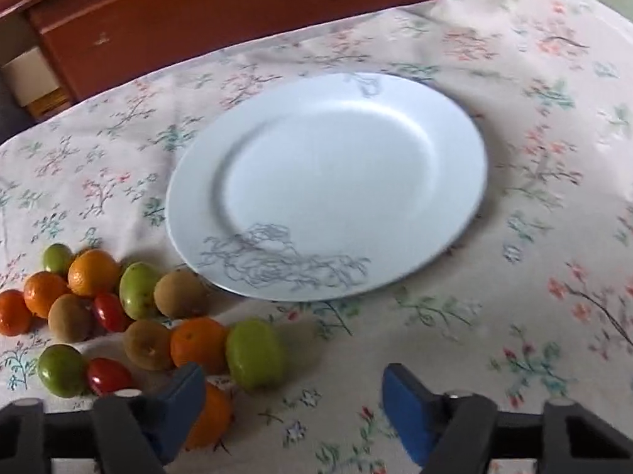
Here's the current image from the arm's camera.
Input: Jaw opening for the green fruit near (255, 352)?
[A] 3 centimeters [B] 5 centimeters
Output: [A]
Input: Which is further off, the empty white plate near (327, 182) or the green fruit near (255, 352)?
[A] the empty white plate [B] the green fruit
Output: [A]
